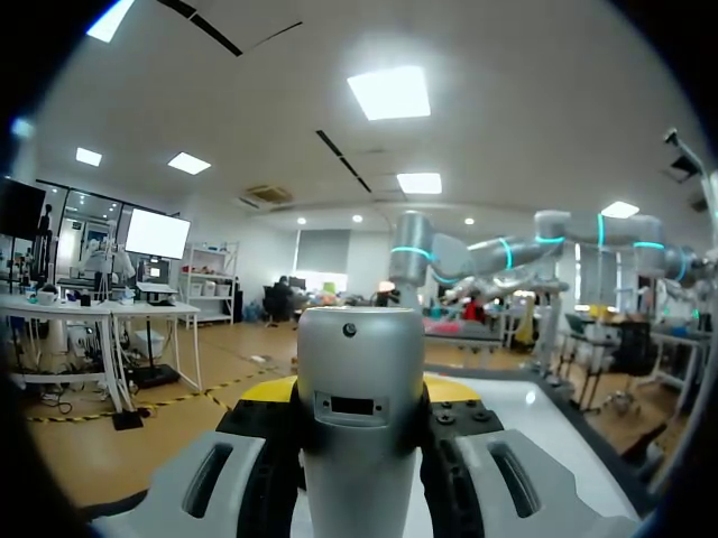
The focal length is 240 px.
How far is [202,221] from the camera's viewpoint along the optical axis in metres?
3.926

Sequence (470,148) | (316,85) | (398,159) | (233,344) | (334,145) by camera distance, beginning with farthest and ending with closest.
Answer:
(233,344)
(398,159)
(334,145)
(470,148)
(316,85)

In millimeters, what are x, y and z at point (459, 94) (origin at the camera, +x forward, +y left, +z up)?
(1445, -799, 1536)

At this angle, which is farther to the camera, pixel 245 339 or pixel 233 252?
pixel 233 252

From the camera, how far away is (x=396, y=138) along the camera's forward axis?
2.264m

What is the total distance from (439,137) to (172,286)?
5.119 m

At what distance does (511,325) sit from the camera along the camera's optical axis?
4.056m

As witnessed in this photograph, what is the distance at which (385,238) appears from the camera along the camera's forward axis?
5177 millimetres

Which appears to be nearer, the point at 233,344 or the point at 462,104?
the point at 462,104

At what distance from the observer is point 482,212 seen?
12.312ft

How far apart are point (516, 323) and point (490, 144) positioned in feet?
12.182

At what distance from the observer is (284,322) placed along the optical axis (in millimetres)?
5255

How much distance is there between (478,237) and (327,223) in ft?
11.135

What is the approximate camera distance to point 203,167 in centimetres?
272.9

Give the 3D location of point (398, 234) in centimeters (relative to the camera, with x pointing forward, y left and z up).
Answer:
(60.7, -8.9, 10.9)

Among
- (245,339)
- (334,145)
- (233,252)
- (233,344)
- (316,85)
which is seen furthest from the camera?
(233,252)

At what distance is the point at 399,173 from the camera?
305.8cm

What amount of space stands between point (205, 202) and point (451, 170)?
4.580m

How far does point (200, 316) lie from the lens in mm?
3667

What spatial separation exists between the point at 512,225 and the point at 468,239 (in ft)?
3.426

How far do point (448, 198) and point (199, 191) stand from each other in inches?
182.82

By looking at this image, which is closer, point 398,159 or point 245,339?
point 398,159

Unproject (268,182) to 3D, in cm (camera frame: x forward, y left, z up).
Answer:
(347.2, 157.5, 156.1)
